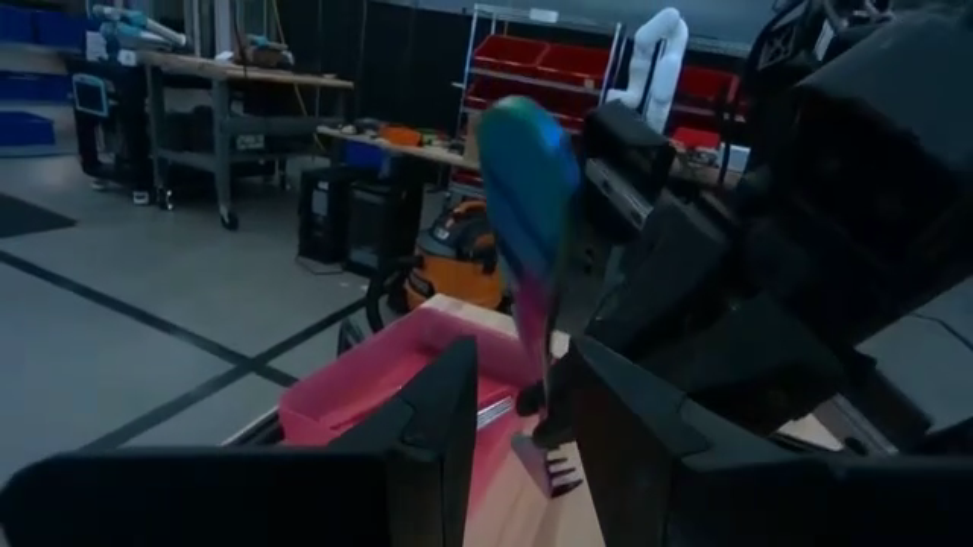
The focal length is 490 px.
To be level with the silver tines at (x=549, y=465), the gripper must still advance 3.7 centimetres.
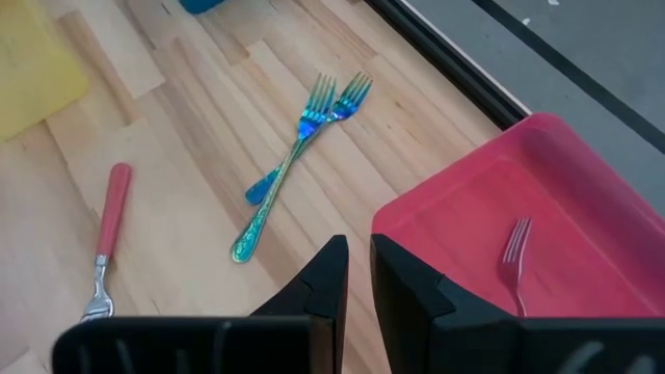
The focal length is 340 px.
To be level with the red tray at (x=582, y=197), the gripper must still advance 17.5 centimetres.
